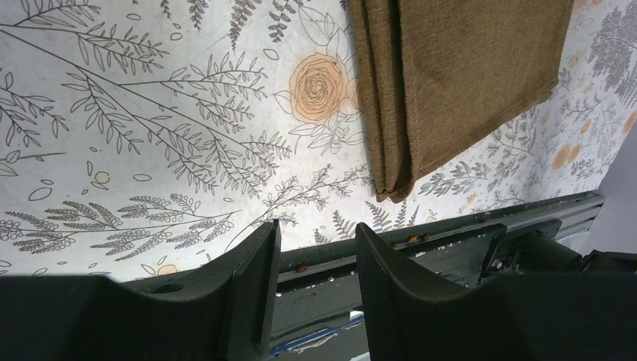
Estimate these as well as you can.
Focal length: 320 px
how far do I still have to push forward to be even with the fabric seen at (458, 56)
142mm.

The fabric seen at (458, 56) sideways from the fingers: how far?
104mm right.

